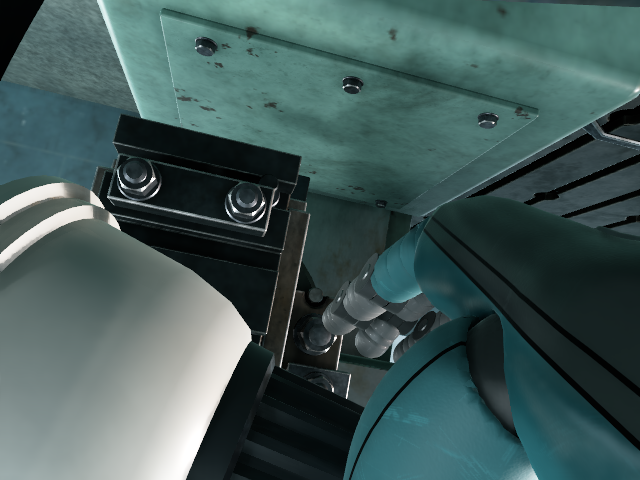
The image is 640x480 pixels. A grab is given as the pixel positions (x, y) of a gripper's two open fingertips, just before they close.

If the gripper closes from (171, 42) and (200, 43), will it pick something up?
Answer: No

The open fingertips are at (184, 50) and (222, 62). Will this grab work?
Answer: No

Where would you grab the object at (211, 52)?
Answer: [[186, 37], [226, 50]]

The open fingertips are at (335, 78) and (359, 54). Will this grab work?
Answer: No

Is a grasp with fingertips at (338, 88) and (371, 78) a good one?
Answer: Yes

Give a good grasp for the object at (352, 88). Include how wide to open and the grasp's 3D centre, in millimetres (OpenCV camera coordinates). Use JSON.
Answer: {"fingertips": [[333, 79], [370, 85]], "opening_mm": 43, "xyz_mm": [37, -182, 614]}

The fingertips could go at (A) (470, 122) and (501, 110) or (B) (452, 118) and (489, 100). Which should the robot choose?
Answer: A

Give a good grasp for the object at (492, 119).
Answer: [[469, 117], [506, 119]]

